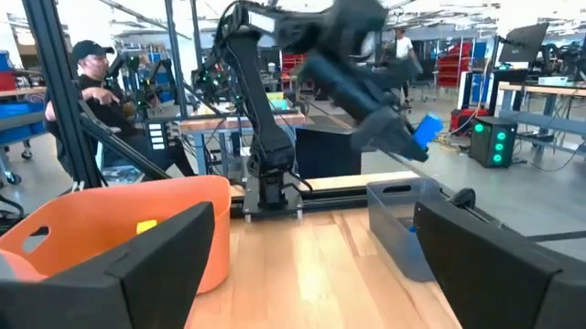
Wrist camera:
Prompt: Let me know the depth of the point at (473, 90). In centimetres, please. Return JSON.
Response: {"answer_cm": 434.3}

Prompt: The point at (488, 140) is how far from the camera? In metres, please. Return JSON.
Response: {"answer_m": 3.076}

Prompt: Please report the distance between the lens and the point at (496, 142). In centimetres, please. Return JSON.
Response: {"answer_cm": 303.2}

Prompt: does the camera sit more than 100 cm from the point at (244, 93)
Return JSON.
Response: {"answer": false}

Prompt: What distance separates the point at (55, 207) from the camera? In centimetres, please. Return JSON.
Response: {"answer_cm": 44.3}

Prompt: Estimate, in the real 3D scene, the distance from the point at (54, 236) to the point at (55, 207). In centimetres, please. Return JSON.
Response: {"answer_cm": 4.3}

